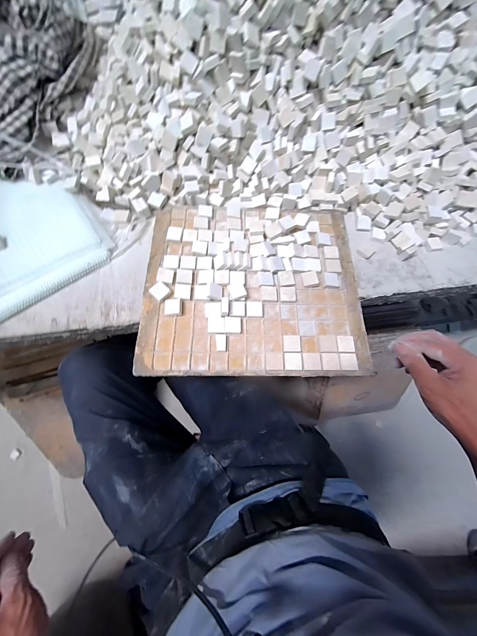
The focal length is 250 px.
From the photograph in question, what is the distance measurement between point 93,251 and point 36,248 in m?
0.086

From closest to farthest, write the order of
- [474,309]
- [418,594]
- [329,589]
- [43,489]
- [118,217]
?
[329,589] < [418,594] < [118,217] < [43,489] < [474,309]

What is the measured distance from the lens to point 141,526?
1.081ft

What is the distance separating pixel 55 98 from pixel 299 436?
2.550ft

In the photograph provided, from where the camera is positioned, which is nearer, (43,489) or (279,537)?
(279,537)

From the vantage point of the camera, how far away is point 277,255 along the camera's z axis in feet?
1.447

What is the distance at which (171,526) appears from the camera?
33.8 centimetres

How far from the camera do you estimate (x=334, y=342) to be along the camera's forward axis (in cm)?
38.5

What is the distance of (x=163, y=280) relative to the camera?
409 millimetres

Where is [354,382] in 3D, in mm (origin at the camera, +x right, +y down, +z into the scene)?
(395, 220, 858)

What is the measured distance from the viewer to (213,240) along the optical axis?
1.465ft

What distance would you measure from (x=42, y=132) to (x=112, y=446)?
0.596 metres

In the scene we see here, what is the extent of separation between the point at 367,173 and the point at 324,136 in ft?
0.349

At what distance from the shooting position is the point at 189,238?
438mm

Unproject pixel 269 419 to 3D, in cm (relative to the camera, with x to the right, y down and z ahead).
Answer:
(5.5, 18.1, 44.8)

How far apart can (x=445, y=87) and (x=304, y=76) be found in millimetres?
255

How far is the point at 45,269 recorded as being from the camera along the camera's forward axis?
0.404 metres

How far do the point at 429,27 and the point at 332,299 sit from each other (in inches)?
19.78

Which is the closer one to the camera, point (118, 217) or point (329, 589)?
point (329, 589)

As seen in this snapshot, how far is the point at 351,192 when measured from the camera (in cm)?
46.9

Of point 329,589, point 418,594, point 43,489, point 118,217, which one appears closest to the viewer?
point 329,589

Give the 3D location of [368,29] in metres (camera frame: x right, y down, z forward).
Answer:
(0.224, -0.498, 0.435)
